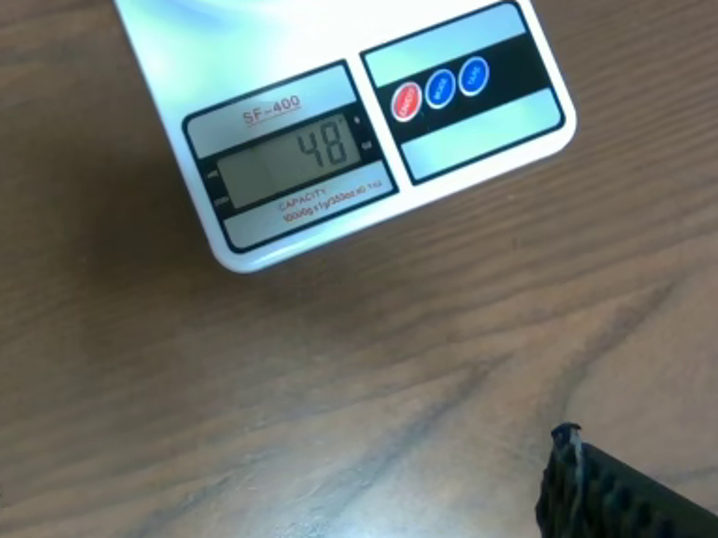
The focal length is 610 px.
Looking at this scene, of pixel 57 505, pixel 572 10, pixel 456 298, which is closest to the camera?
pixel 57 505

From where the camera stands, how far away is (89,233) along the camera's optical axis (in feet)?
0.72

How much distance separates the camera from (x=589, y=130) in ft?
0.88

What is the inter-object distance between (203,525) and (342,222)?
121 millimetres

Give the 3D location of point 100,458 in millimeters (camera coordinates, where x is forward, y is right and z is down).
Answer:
(209, -93, 69)

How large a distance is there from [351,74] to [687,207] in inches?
5.87

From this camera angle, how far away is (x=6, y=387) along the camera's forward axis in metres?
0.21

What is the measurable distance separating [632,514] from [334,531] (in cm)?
15.7

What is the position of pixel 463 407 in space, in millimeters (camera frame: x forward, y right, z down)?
(239, 38, 52)

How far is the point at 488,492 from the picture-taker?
0.23 m

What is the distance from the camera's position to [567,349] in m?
0.25

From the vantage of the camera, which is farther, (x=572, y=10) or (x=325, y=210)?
(x=572, y=10)

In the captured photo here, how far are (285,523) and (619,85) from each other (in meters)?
0.22

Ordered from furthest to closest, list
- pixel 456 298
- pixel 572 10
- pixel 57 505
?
pixel 572 10 > pixel 456 298 > pixel 57 505

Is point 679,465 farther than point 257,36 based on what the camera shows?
Yes

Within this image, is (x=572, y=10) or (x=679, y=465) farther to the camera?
(x=572, y=10)

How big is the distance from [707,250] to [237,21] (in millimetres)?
209

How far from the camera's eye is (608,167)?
0.875 ft

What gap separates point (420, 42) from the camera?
24.1 cm

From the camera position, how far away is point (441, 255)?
24.7 centimetres

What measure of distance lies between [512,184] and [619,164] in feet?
0.15

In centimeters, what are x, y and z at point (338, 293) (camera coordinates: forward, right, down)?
(23.6, -0.9, 0.9)

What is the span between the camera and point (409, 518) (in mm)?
228
